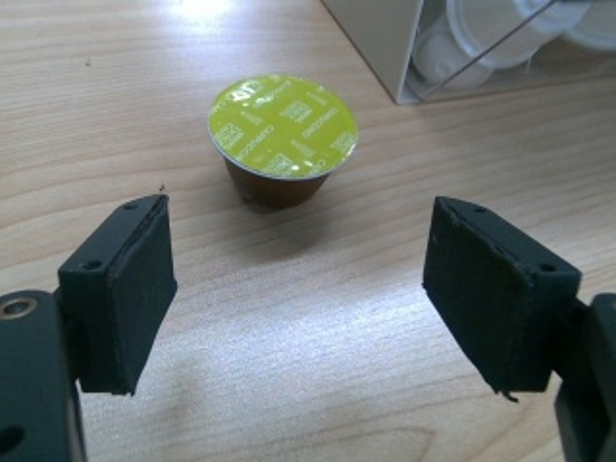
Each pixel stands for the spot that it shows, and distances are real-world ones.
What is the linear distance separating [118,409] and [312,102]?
0.395ft

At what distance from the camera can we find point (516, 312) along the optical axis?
0.075 metres

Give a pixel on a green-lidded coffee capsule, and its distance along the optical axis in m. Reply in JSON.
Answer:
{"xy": [282, 135], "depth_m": 0.141}

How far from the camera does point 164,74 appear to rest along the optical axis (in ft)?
0.681

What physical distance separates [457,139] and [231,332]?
0.146m

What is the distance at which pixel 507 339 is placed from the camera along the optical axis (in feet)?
0.255

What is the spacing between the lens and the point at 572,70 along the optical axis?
251mm

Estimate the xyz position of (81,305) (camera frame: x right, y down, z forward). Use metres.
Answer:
(-0.038, 0.012, 0.066)

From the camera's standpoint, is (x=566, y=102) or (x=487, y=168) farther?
(x=566, y=102)

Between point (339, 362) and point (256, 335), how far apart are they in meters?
0.029

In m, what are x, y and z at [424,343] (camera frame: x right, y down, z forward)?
(0.039, 0.039, 0.147)

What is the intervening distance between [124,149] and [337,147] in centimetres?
9.6

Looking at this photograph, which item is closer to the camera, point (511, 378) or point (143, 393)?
point (511, 378)

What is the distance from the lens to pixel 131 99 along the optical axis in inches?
7.62

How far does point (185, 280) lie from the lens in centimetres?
14.6

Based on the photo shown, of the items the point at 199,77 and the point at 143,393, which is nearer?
the point at 143,393

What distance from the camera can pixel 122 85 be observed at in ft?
0.649

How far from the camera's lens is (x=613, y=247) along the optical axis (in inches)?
7.37
